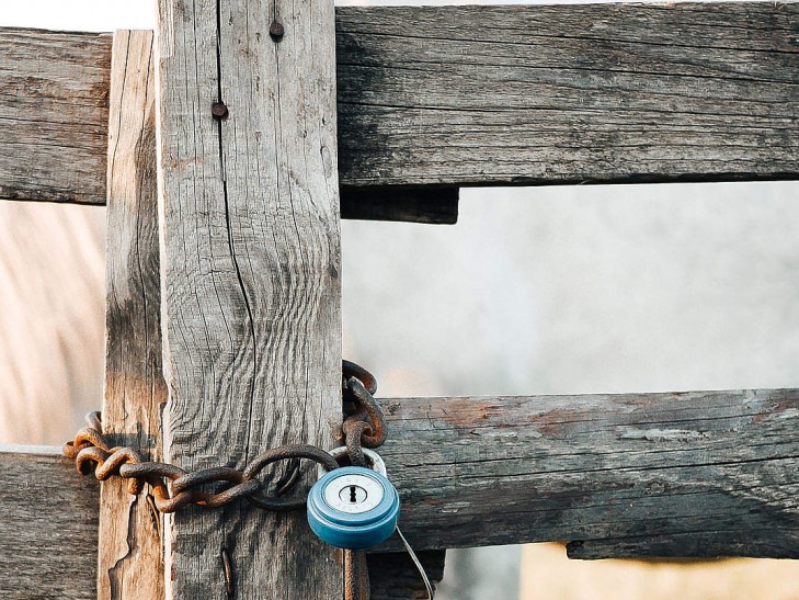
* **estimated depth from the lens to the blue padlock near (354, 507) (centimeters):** 78.6
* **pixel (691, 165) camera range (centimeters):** 91.5
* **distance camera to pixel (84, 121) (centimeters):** 90.7
